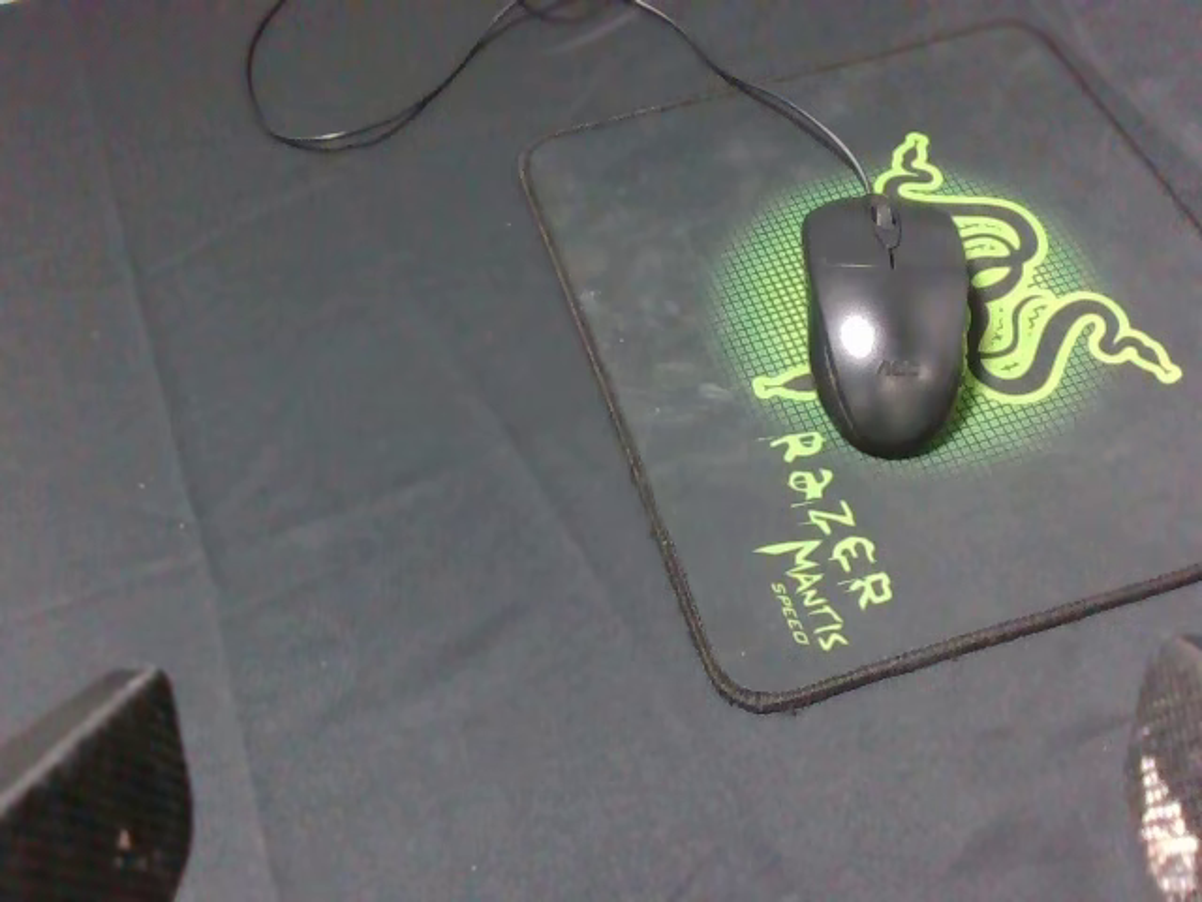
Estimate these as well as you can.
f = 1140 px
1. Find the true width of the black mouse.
Probably around 2.1 in.
